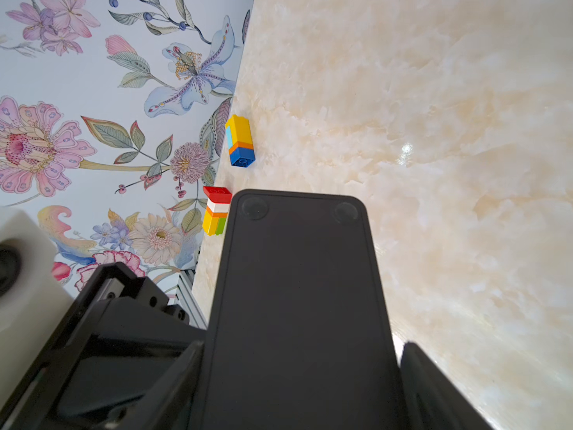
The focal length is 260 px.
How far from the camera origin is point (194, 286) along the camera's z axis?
0.65 m

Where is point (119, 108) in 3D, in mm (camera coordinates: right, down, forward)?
(-299, -181, 500)

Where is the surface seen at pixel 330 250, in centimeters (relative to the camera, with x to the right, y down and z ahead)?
(1.9, 1.3, 10.8)

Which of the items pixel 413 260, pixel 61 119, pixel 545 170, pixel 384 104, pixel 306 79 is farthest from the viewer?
pixel 61 119

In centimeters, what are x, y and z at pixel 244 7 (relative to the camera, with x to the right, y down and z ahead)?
(-8.0, -38.7, 52.8)

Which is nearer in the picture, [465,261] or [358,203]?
[358,203]

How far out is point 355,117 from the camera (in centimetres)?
30.6

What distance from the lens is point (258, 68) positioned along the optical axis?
1.490ft

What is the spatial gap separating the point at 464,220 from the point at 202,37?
54.0cm

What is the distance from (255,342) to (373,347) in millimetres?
40

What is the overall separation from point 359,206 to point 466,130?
17.2 centimetres

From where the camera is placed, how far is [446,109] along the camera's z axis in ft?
0.76

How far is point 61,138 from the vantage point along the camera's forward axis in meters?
0.48

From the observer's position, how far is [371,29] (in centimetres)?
29.0

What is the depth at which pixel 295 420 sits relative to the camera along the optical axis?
0.247ft

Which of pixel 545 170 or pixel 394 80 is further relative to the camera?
pixel 394 80

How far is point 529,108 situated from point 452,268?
13.4 cm

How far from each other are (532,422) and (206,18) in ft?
2.23

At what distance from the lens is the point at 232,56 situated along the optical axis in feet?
1.83

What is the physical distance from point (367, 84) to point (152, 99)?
419 mm

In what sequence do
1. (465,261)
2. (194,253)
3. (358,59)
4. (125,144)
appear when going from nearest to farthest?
(465,261), (358,59), (125,144), (194,253)

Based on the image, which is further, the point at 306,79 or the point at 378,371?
the point at 306,79

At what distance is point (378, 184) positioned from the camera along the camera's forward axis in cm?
28.4
